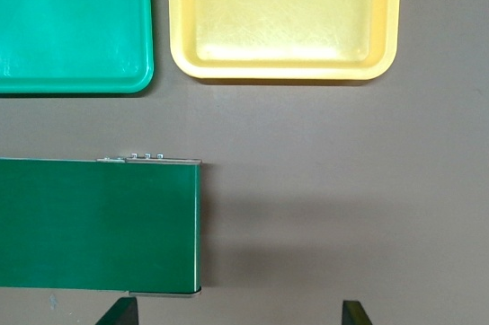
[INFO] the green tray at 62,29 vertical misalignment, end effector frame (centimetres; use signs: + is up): 21.7
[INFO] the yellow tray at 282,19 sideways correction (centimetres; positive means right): 3.3
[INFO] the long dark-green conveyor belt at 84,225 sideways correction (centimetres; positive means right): -19.2
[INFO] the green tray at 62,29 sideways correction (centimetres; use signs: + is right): -23.9
